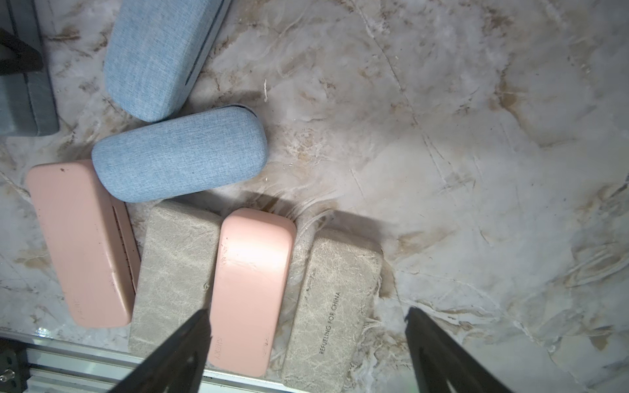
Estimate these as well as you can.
How wide does the hand have to open to take the pink case at (256, 242) in inches? No need to be exact.

3

What size is the pink case at (256, 242) along its longest edge in inches? No need to be exact.

6

From the camera, how far is the pink case at (256, 242) in inches? No need to be exact.

8

